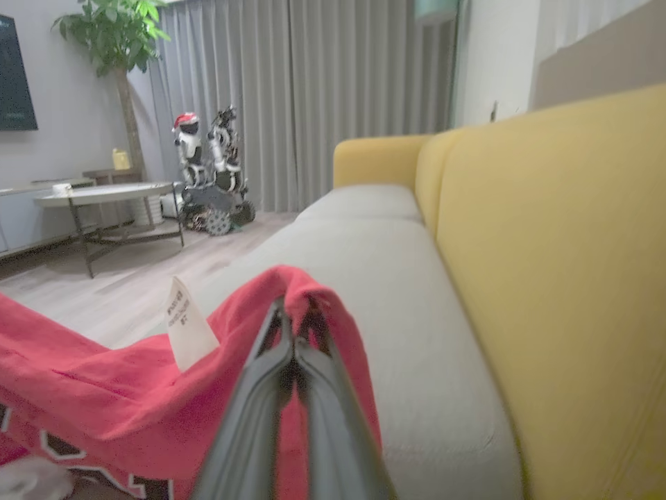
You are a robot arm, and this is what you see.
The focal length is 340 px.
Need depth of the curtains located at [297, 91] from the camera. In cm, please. 332.0 centimetres.
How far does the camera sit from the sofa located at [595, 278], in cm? 28.9 centimetres.
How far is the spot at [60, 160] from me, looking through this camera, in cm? 241.0 centimetres.
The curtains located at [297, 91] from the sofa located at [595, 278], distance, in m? 3.430 metres.
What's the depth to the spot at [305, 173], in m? 3.513 metres.
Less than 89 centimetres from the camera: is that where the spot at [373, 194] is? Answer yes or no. No.
